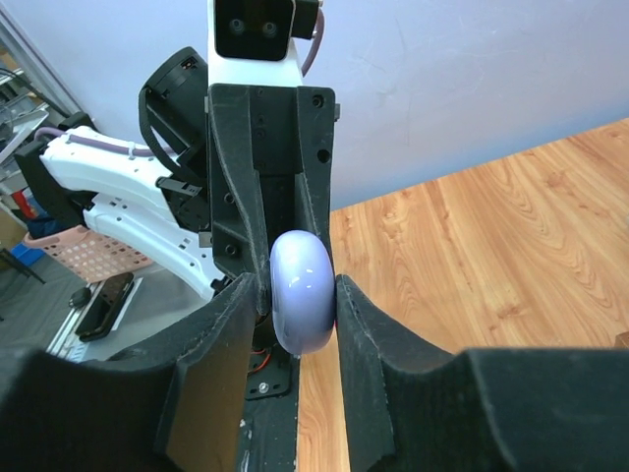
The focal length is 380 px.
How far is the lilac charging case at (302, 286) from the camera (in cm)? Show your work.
Actual size ≈ 4.6 cm
Endpoints: (300, 230), (305, 352)
Size in the image = √((305 - 300)² + (352 - 230)²) = 122 px
Distance from the camera = focal length · actual size / size in the image = 380 · 4.6 / 122 = 14.3 cm
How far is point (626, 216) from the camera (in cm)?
50.4
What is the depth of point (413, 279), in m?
0.568
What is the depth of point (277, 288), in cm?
14.2
